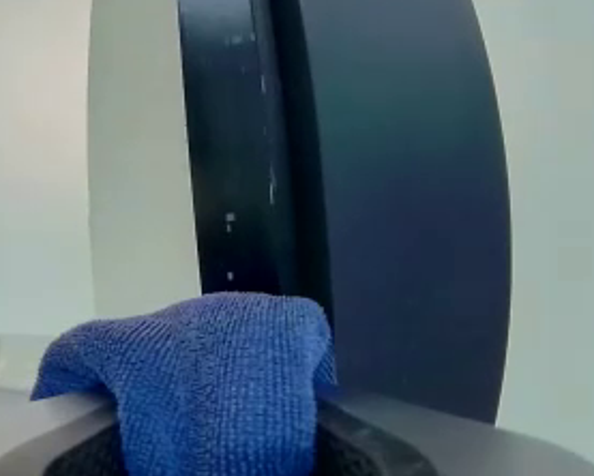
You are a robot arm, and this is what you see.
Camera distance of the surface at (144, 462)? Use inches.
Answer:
2.5
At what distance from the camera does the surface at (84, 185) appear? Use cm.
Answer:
19.3
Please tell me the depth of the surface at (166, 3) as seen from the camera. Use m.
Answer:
0.192
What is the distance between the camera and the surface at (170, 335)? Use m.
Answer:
0.076
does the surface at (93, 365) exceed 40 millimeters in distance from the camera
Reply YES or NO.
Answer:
YES
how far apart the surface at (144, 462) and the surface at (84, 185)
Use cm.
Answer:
19.5
